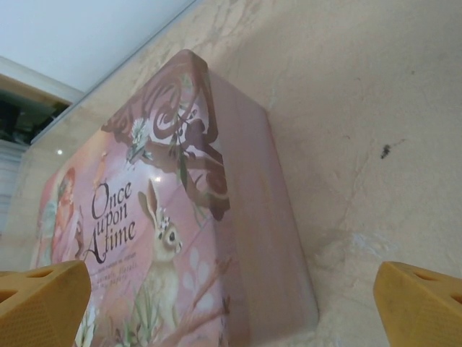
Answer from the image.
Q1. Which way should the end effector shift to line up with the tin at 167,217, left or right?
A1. left

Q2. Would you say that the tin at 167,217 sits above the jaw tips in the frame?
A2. yes

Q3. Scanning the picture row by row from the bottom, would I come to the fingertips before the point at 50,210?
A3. yes

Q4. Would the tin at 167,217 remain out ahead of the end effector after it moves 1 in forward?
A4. yes

